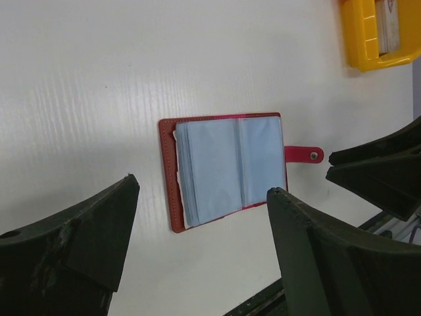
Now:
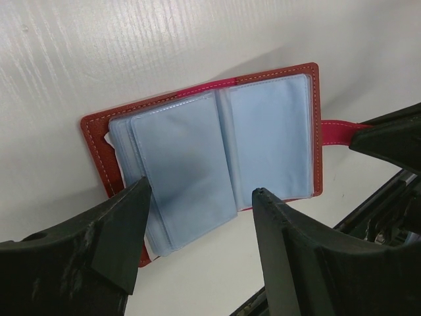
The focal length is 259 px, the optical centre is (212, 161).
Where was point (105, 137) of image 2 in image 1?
[173, 132]
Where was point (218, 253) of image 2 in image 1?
[225, 244]
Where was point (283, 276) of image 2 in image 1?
on the gripper
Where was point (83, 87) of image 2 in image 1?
[164, 103]
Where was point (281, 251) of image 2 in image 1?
on the gripper
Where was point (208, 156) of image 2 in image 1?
[228, 160]
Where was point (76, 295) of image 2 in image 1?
on the gripper
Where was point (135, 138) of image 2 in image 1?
[189, 136]
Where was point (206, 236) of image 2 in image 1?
[218, 225]
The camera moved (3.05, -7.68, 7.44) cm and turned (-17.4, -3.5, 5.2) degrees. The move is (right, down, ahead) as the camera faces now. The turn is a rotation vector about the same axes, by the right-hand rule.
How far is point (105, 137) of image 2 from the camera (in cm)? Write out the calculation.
Same point in image 1: (173, 132)
Lens distortion: small
Without the rotation = (173, 132) rotated by (17.4, 3.5, -5.2) degrees = (180, 51)
Disparity in y = 51 - 137 = -86 px
Pixels from centre = 51 - 161 = -110 px
Depth = (focal length * move down - pixels from centre * move ahead) / disparity = (259 * (-7.68) - (-110) * 7.44) / (-86) = (-1989.12 - (-818.4)) / (-86) = -1170.72 / (-86) = 13.6 cm
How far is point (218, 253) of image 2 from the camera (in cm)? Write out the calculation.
Same point in image 1: (225, 244)
Lens distortion: small
Without the rotation = (225, 244) rotated by (17.4, 3.5, -5.2) degrees = (244, 161)
Disparity in y = 161 - 253 = -92 px
Pixels from centre = 161 - 161 = 0 px
Depth = (focal length * move down - pixels from centre * move ahead) / disparity = (259 * (-7.68) - 0 * 7.44) / (-92) = (-1989.12 - 0) / (-92) = -1989.12 / (-92) = 21.6 cm
